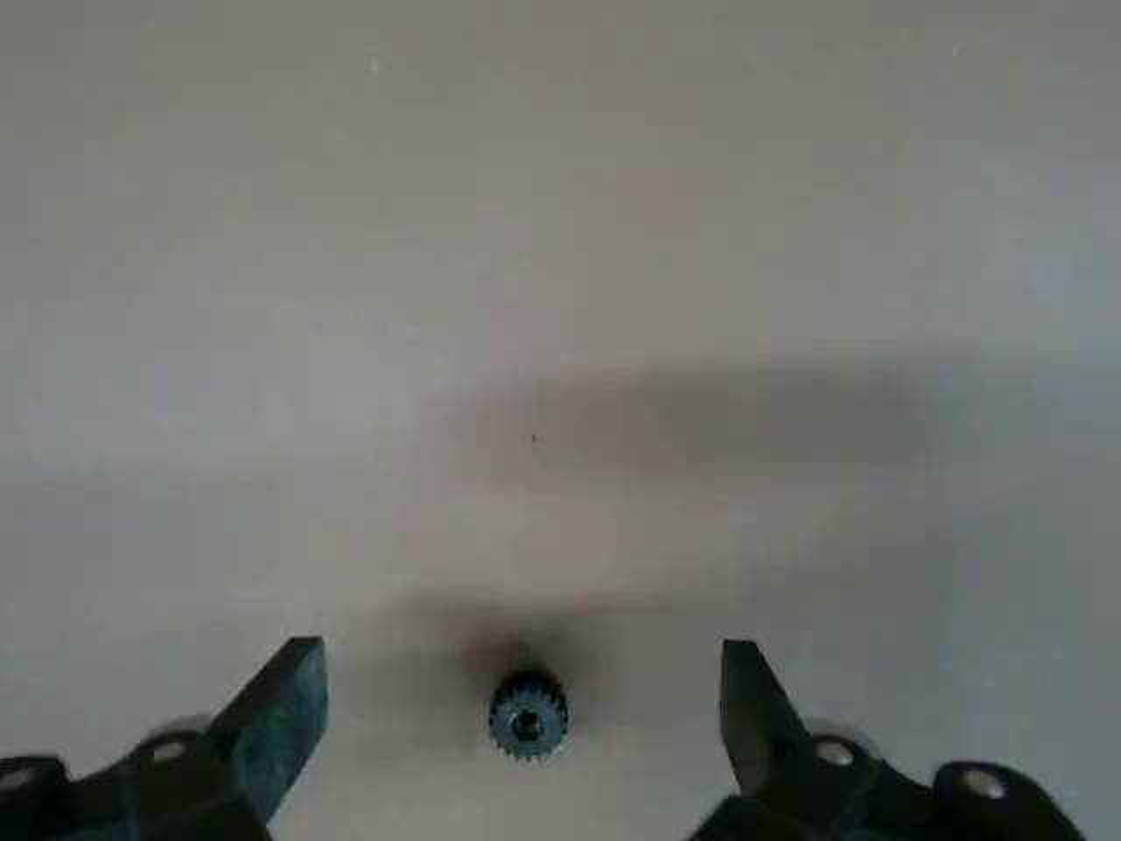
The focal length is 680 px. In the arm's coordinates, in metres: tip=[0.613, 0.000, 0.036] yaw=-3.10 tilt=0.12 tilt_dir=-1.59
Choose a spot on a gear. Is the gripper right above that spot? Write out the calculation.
Gear: at (526, 715)
Where the gripper would land: (535, 607)
Gap right in the picture ≈ -0.003 m
Gap up in the picture ≈ -0.029 m
Picture right, in the arm's axes = (cos(yaw), sin(yaw)) = (cos(-3.10), sin(-3.10)) = (-0.999, -0.042)
Picture up, in the arm's axes = (-sin(yaw), cos(yaw)) = (0.042, -0.999)
Move = gap right × picture right + gap up × picture up = -0.003 × (-0.999, -0.042) + (-0.029) × (0.042, -0.999) = (0.002, 0.029) m
New position = tip + move = (0.613, 0.000) + (0.002, 0.029) = (0.615, 0.029) m
Length of the move = √(0.002² + 0.029²) = 0.029 m
Lined up (within 0.02 m)? 0.029 ≥ 0.02, so no
